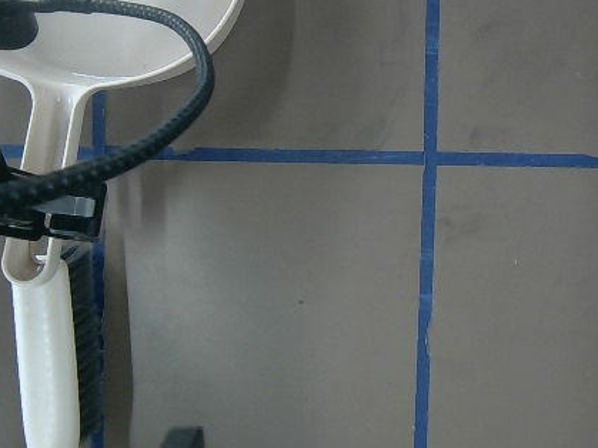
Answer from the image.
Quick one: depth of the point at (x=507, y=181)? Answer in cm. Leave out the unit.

47.3

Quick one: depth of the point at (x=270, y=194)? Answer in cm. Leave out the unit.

49.1

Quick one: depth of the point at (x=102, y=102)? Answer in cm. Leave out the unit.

49.6

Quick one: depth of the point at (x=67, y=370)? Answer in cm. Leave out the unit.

46.2

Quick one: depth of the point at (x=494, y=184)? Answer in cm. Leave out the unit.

47.4

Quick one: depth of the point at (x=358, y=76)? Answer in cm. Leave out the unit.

47.5

